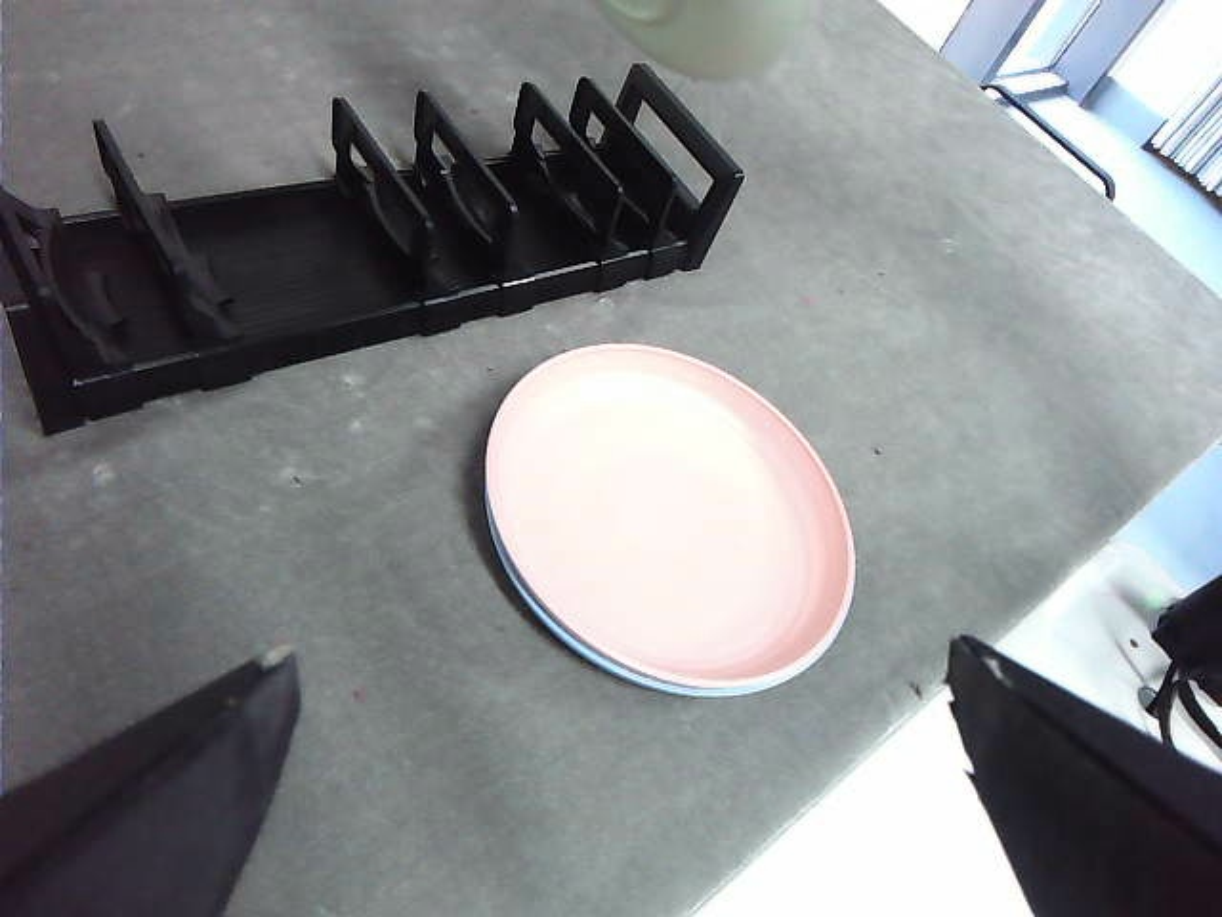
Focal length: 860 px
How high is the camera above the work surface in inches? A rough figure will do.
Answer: 14 inches.
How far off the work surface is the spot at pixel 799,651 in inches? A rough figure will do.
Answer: 1 inch.
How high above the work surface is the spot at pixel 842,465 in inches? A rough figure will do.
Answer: 0 inches.
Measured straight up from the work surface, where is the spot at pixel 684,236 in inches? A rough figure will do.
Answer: 1 inch.
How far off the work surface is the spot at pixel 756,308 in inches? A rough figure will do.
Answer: 0 inches.
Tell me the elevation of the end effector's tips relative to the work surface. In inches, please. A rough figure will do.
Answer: 10 inches.
